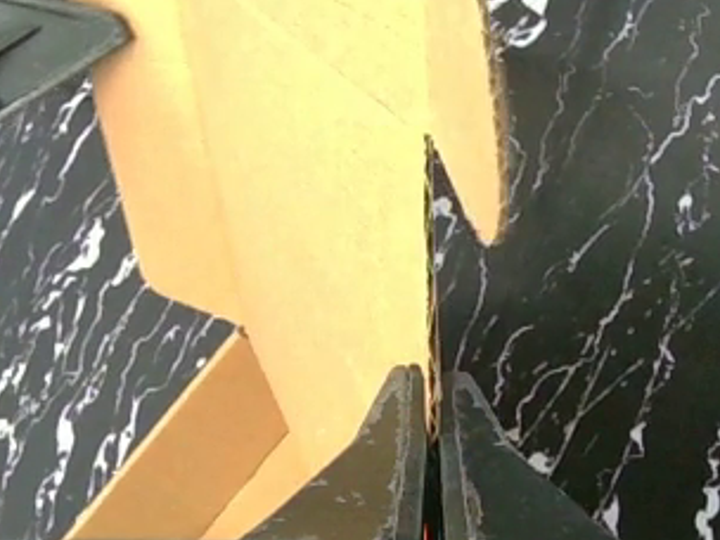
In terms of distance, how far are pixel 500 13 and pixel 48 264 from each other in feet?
1.275

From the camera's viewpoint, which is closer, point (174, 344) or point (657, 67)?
point (657, 67)

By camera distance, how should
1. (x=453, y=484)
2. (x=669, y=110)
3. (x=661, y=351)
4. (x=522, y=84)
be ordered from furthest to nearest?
(x=522, y=84) > (x=669, y=110) > (x=661, y=351) > (x=453, y=484)

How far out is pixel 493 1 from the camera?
52.0 centimetres

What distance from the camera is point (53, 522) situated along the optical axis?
1.914ft

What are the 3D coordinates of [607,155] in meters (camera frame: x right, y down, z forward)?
(0.117, -0.054, 0.431)

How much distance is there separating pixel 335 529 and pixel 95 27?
0.326m

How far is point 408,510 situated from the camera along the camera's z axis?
8.9cm

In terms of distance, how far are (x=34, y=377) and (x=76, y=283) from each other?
71mm

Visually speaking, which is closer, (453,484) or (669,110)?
(453,484)

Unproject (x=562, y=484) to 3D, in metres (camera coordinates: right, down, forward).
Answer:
(0.085, 0.089, 0.381)

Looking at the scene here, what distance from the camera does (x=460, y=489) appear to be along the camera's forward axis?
93 millimetres

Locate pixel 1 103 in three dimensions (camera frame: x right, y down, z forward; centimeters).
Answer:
(-14.9, -7.0, 40.1)

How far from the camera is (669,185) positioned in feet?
1.324

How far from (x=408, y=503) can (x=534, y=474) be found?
0.048 feet

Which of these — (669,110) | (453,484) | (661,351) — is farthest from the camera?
(669,110)

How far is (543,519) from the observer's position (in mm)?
84

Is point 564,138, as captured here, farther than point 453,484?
Yes

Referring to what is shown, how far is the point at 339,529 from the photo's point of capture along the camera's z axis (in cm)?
8.3

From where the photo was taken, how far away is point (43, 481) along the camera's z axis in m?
0.605

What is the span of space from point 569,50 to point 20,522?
17.41 inches

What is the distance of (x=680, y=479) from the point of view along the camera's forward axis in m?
0.350

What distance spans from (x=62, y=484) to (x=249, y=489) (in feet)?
0.659
